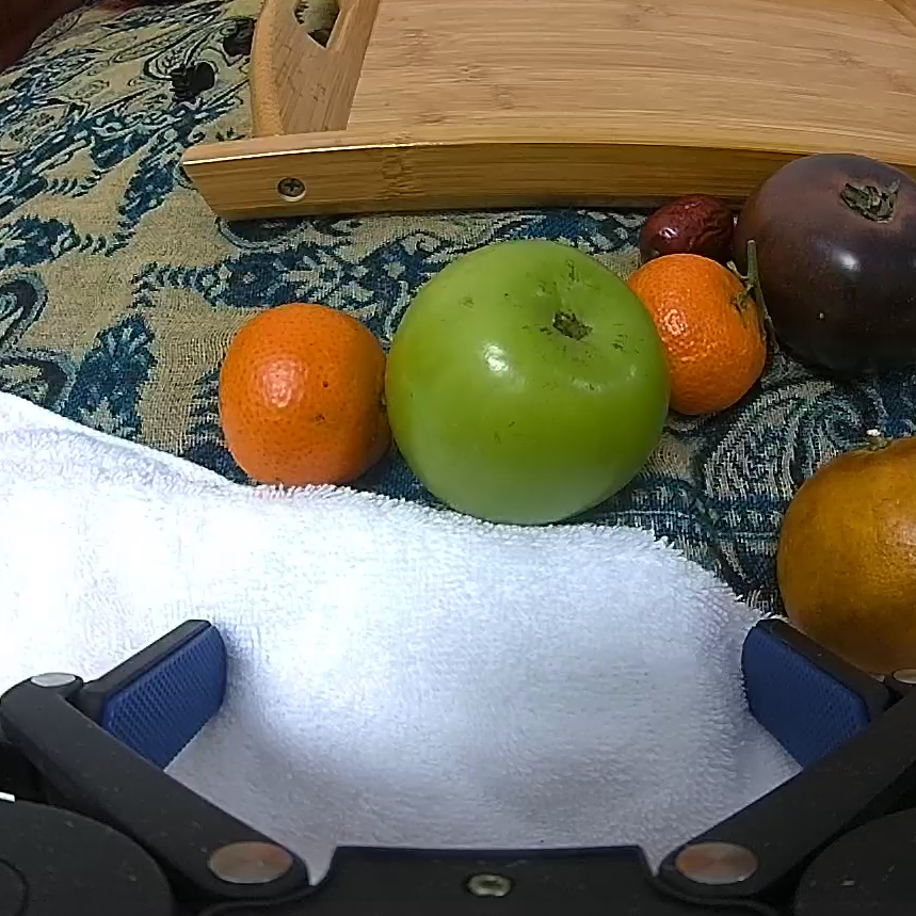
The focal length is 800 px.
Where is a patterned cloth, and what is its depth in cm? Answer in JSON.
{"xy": [44, 241], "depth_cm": 24.6}
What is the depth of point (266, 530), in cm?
15.8
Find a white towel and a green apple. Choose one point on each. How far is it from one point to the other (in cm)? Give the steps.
White towel: pixel (440, 679), depth ~ 14.3 cm
Green apple: pixel (524, 371), depth ~ 14.4 cm
Gap across the image ~ 5.9 cm
Depth gap = 14.4 - 14.3 = 0.1 cm
Straight-line distance = sqrt(gap across the image**2 + depth gap**2) = sqrt(5.9**2 + 0.1**2) = 5.9 cm
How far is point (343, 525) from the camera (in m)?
0.161
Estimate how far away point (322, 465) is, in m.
0.165
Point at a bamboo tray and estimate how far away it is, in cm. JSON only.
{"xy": [505, 68], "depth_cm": 29.2}
